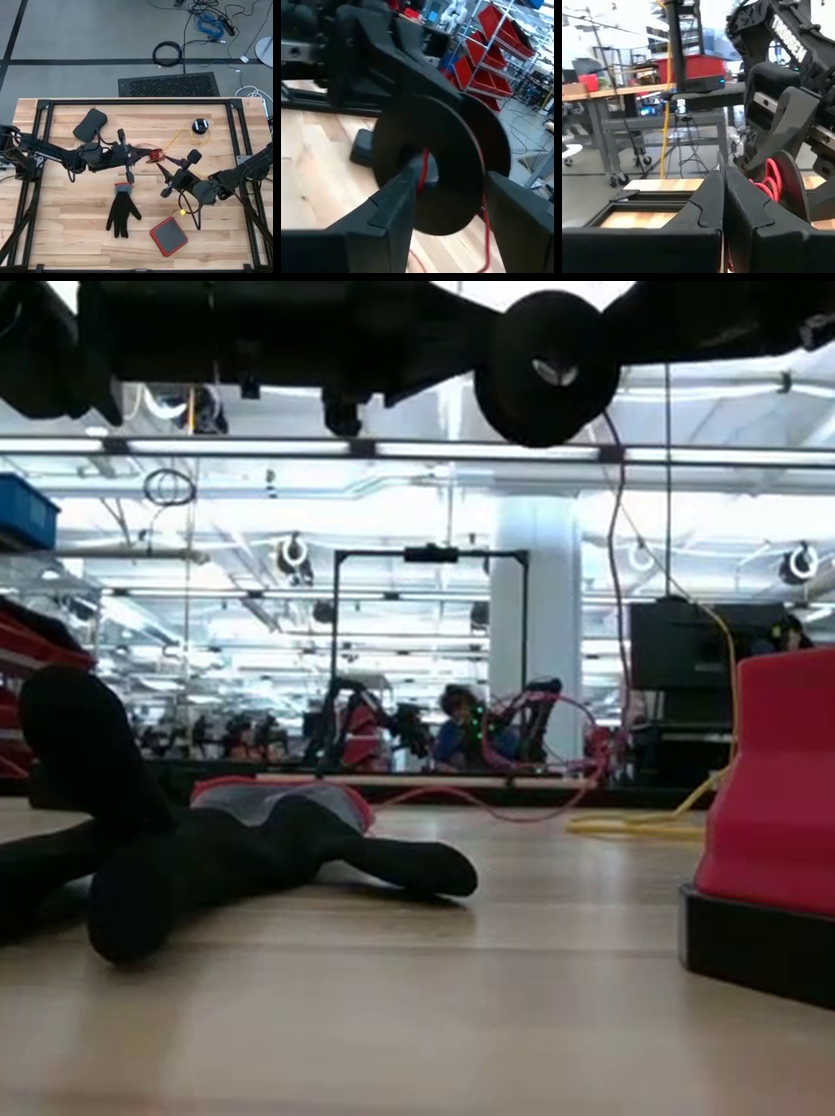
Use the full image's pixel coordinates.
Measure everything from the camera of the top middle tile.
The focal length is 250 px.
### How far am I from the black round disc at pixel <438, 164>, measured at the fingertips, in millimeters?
10 mm

